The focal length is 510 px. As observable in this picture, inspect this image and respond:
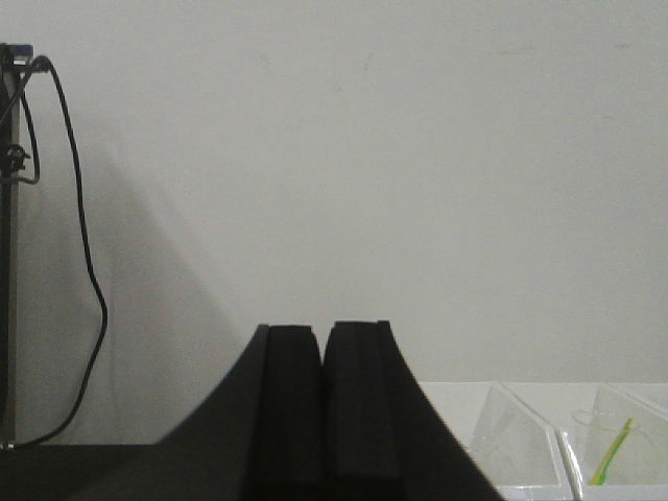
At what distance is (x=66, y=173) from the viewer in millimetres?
834

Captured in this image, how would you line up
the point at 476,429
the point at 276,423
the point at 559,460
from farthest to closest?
the point at 476,429, the point at 559,460, the point at 276,423

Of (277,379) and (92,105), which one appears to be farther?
(92,105)

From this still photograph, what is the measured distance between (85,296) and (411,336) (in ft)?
1.74

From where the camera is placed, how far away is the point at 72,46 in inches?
33.02

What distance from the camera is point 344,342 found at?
3.94 inches

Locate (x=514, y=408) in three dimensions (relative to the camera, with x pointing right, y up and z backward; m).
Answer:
(0.257, -0.235, -0.689)

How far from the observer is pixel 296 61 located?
2.757 feet

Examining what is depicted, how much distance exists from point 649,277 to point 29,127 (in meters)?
1.01

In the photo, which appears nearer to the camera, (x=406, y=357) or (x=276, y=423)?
(x=276, y=423)

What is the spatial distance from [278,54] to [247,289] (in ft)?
1.26

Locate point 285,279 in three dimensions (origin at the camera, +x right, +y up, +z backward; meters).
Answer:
(-0.057, -0.079, -0.838)

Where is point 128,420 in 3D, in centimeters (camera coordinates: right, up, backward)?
(-30.5, -30.2, -83.3)

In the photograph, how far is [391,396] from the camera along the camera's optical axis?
3.38 inches

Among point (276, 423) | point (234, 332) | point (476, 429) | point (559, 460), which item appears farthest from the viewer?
point (234, 332)

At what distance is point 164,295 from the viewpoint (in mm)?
836

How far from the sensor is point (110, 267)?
32.88 inches

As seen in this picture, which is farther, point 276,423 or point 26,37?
point 26,37

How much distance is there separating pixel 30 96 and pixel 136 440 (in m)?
0.58

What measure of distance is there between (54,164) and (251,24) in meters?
0.39

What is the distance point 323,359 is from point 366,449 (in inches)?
1.30

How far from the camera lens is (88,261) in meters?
0.83

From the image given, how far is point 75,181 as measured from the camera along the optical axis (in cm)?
83.3
